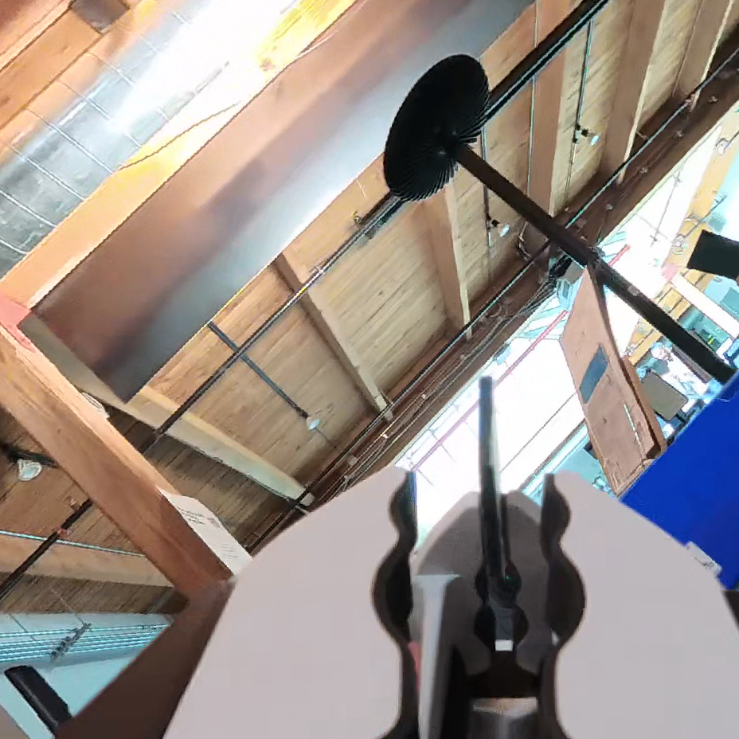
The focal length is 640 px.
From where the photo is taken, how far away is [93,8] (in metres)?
2.830

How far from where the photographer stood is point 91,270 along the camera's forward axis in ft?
9.119

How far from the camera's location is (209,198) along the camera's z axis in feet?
9.167

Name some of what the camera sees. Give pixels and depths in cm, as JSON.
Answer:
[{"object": "blue bin", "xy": [727, 475], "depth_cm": 41.6}]

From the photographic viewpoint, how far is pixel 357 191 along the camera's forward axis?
14.261 ft

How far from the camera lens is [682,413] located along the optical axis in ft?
13.741

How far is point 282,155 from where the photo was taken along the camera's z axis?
280.4cm

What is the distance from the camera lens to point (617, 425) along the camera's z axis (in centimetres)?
132.5
